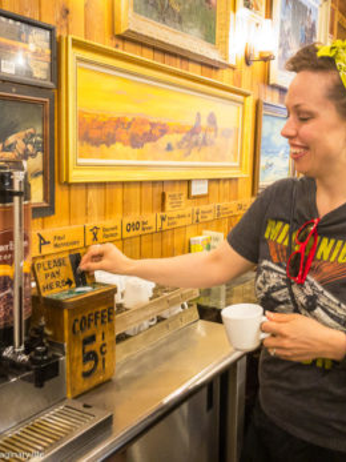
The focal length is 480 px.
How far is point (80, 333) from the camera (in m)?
1.29
